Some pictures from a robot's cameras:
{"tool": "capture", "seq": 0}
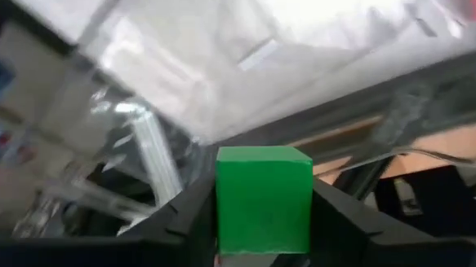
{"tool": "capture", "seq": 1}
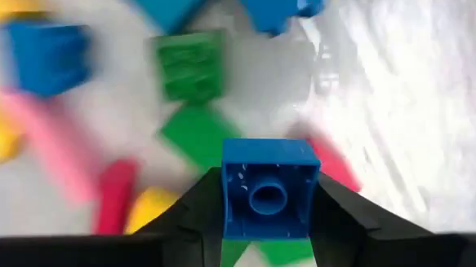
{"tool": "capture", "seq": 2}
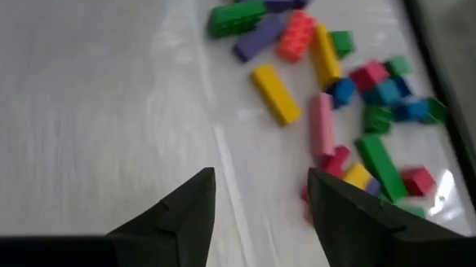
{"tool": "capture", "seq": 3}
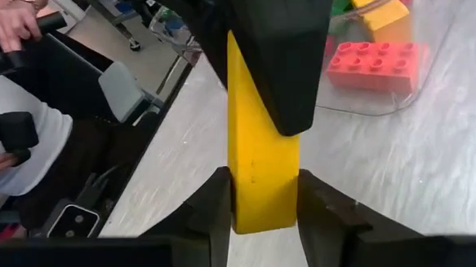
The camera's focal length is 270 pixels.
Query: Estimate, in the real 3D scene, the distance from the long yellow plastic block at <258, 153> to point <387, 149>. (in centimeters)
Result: 14.1
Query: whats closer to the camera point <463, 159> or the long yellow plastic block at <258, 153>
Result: long yellow plastic block at <258, 153>
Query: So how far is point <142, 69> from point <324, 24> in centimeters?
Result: 338.7
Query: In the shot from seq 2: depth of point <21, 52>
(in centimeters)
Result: 25.0
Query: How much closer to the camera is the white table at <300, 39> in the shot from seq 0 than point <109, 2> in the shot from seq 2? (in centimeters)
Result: 8.4
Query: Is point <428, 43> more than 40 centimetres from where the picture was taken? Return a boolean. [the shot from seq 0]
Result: false
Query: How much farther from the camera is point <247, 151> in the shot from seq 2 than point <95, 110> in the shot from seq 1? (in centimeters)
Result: 13.3
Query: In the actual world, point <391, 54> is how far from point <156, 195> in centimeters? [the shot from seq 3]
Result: 26.9
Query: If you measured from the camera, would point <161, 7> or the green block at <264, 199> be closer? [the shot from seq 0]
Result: green block at <264, 199>
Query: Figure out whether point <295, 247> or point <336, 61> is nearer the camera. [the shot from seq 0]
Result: point <295, 247>
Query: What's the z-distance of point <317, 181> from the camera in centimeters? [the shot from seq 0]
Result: 9.0
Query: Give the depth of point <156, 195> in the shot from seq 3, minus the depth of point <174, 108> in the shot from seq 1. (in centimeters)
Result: 14.3
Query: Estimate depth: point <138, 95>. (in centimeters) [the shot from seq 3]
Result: 70.9
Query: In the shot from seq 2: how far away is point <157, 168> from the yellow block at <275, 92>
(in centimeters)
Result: 15.7
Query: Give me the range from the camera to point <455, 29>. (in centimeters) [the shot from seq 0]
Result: 19.6
